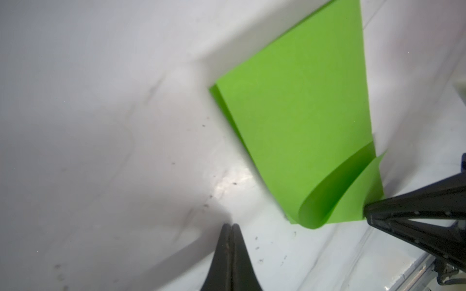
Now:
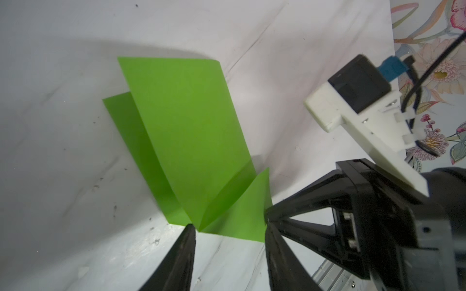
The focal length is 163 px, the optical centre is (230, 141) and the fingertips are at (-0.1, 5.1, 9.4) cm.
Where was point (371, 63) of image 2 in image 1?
out of view
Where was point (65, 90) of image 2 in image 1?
[170, 79]
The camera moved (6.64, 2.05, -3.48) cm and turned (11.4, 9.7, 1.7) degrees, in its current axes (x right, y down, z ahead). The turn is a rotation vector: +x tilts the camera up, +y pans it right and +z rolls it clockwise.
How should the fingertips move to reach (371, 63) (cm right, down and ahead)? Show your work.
Match in image 1: out of view, so can't triangulate
Depth by eye ≈ 10.7 cm
Right of the camera ≈ 9.2 cm
Down from the camera ≈ -4.8 cm
From the fingertips = (right, down, depth) - fingertips = (9.2, -4.8, 10.7) - (-0.1, 5.1, 9.4) = (9.3, -9.9, 1.3) cm
Is that point where the fingertips would close? no
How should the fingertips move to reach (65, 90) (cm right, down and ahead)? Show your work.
Match in image 1: (170, 79)
Lens distortion: small
Without the rotation = (170, 79) rotated by (-11.4, -9.7, -1.7) degrees = (139, 113)
Disparity in x = 139 - 65 = 74 px
Pixels from centre = 139 - 230 = -91 px
Depth = (focal length × move right - pixels from centre × move ahead) / disparity = (163 × 6.64 - (-91) × (-3.48)) / 74 = (1082.32 - 316.68) / 74 = 765.64 / 74 = 10.3 cm
Right of the camera ≈ -10.5 cm
Down from the camera ≈ -3.0 cm
From the fingertips = (right, down, depth) - fingertips = (-10.5, -3.0, 10.3) - (-0.1, 5.1, 9.4) = (-10.4, -8.1, 0.9) cm
Is that point where the fingertips would close? no
